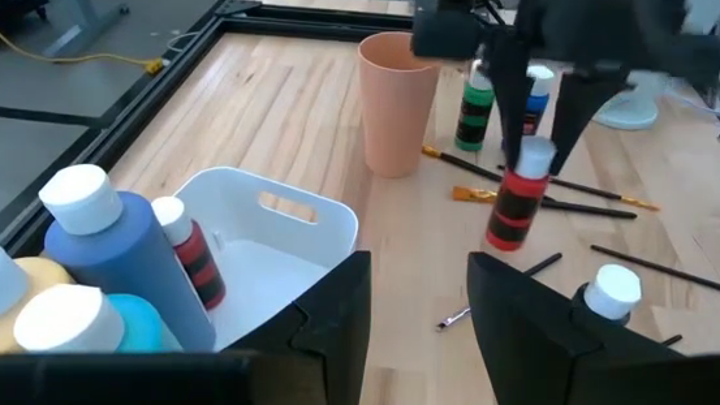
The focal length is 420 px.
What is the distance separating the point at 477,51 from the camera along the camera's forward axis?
0.26 meters

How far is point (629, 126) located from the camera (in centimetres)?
51.3

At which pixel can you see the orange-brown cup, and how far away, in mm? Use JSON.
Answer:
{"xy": [397, 99], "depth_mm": 377}

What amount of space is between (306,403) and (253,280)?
318 millimetres

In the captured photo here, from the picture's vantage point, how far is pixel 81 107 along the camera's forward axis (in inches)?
80.66

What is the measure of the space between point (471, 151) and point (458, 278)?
0.589 feet

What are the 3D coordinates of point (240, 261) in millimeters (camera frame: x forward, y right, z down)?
(371, -103, 51)

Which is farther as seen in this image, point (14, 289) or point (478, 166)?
point (478, 166)

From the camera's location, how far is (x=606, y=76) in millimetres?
246

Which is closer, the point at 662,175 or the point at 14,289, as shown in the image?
the point at 14,289

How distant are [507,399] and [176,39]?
9.243 ft

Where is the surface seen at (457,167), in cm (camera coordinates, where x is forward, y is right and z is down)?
(46.3, 10.9, -3.9)

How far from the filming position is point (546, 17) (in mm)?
239

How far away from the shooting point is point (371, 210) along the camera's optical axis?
41.8 cm

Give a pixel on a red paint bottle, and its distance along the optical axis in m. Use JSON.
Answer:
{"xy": [514, 209], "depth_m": 0.318}

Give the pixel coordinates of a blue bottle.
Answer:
(535, 103)

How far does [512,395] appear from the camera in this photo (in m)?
0.08

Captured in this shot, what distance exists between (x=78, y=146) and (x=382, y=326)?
196.9cm

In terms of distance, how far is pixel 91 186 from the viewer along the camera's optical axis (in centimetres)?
20.1
